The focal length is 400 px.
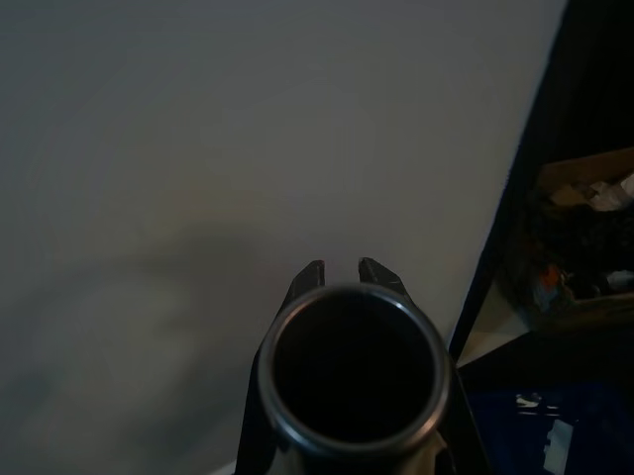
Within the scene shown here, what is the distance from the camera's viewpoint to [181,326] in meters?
0.225

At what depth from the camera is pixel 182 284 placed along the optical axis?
198 millimetres

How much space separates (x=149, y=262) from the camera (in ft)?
0.584

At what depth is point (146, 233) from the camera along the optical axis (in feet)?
0.542

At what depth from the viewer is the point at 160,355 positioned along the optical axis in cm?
24.0

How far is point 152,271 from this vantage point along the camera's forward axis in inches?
7.20

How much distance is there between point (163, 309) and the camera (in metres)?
0.207

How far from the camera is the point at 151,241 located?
0.170 m

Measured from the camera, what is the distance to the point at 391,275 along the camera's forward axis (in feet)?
0.300
